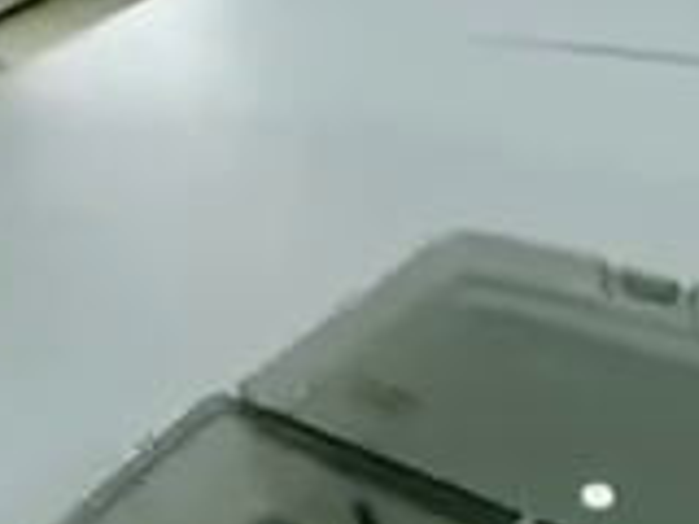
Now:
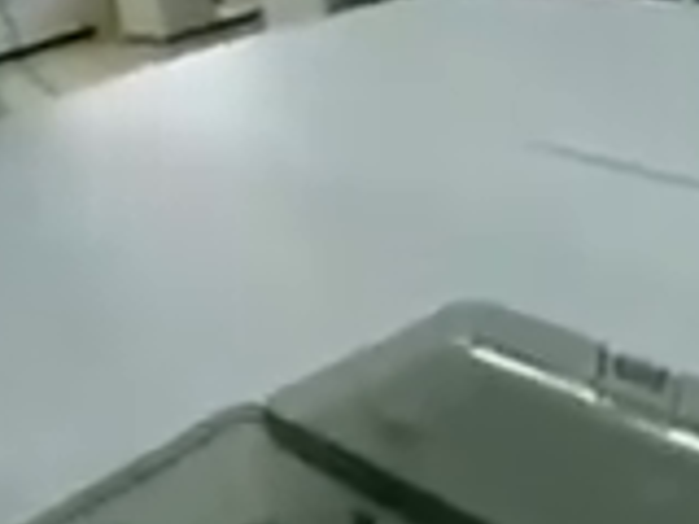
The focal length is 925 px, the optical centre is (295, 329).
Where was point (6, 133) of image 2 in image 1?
out of view
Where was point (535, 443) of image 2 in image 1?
[542, 387]
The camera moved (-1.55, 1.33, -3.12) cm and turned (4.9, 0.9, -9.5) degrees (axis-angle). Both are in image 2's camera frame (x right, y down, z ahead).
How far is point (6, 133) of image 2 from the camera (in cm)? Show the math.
Match in image 1: out of view, so can't triangulate
Estimated depth ≈ 79.8 cm
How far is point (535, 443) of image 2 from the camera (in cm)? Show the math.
Match in image 1: (542, 387)
Lens distortion: small
Without the rotation = (542, 387) rotated by (-4.9, -0.9, 9.5) degrees = (510, 506)
Disparity in y = 506 - 443 = 63 px
Pixels from centre = 506 - 329 = 177 px
Depth = (focal length · move down - pixels from centre · move ahead) / disparity = (925 · 1.33 - 177 · (-3.12)) / 63 = (1230.25 - (-552.24)) / 63 = 1782.49 / 63 = 28.3 cm
